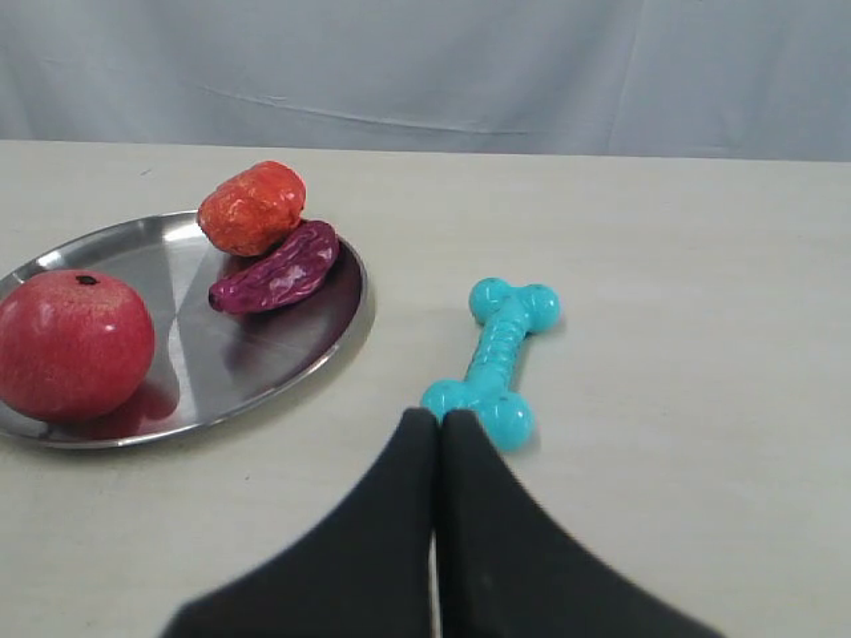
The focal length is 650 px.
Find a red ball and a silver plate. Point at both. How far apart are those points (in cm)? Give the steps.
Red ball: at (77, 339), depth ≈ 33.8 cm
Silver plate: at (220, 364), depth ≈ 40.7 cm
Gap in the image plane ≈ 5.5 cm
Depth gap = 40.7 - 33.8 = 6.9 cm
Straight-line distance = √(gap in the image plane² + depth gap²) = √(5.5² + 6.9²) = 8.8 cm
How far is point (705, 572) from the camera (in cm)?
29.0
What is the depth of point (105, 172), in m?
0.66
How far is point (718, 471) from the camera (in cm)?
33.5
